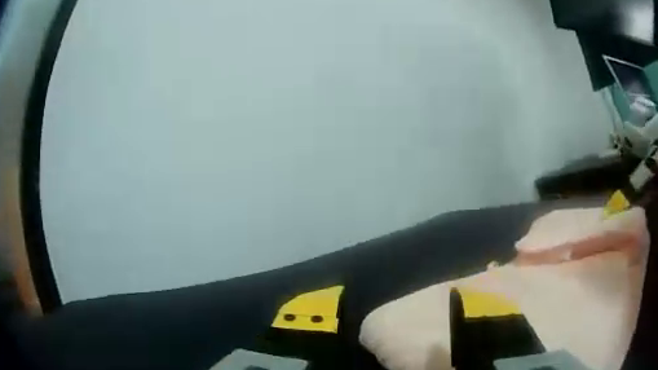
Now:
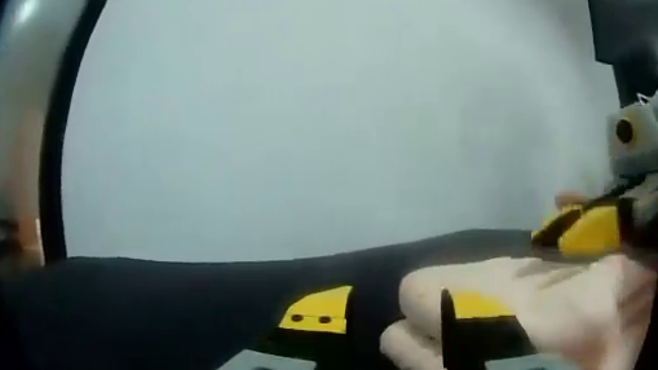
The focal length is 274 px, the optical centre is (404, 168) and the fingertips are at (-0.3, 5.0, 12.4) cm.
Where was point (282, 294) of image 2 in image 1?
[275, 296]
